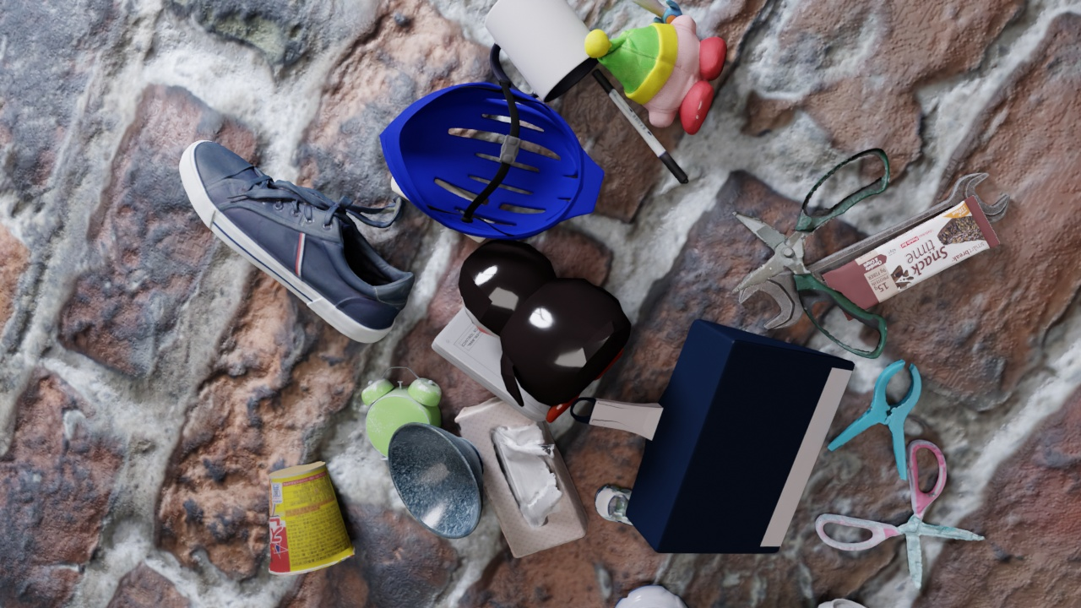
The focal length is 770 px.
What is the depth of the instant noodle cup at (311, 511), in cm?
92.2
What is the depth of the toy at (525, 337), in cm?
79.7
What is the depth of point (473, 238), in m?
0.846
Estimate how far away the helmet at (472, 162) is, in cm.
73.4
